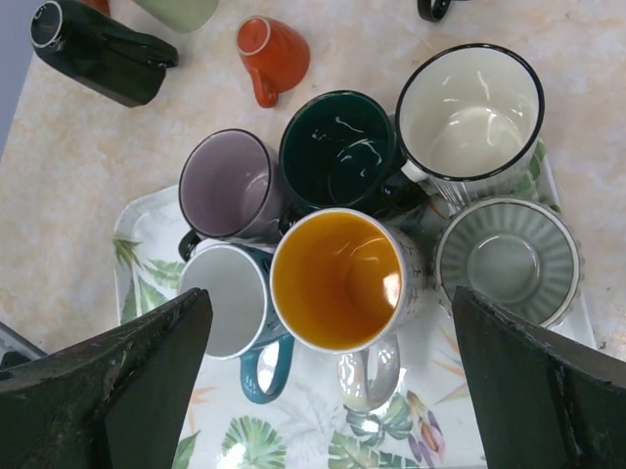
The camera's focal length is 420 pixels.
The gripper is, relative to the tray @ (300, 432) in this image, on the right.
In camera directions, the orange mug @ (274, 53) must be moved to the tray @ (300, 432) by 25 mm to the right, 347 mm down and 6 mm back.
